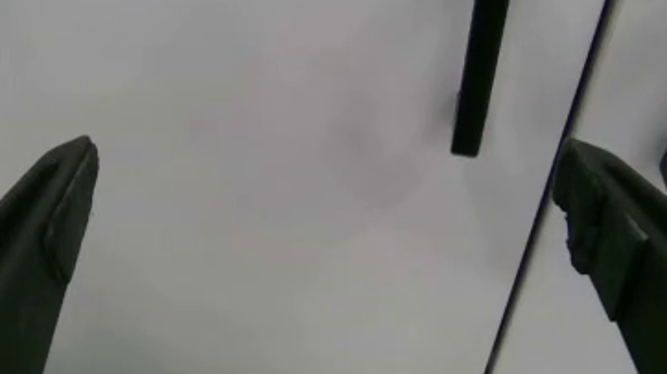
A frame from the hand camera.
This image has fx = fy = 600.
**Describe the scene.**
A plain, pale grey-white surface fills most of the view, with a black bar at the top and a dark line running down the right side. Dark gripper fingers reach in from the left and right edges. The picture is rather blurry.

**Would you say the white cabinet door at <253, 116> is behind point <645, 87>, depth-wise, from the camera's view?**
yes

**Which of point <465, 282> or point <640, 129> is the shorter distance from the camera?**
point <640, 129>

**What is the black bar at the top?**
It looks like a handle on a pale panel.

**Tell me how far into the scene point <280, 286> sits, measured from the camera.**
331 millimetres

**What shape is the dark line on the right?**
It is long, thin and nearly straight, running at a slant.

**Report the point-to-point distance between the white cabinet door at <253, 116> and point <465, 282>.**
127 millimetres

